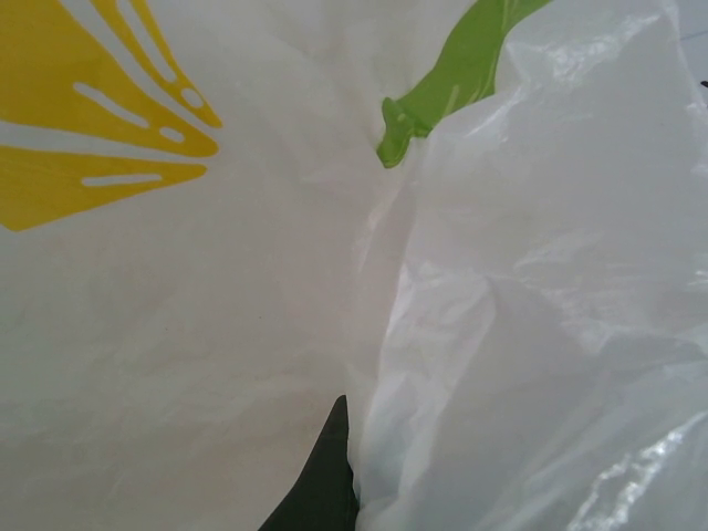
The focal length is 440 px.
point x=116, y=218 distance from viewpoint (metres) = 0.211
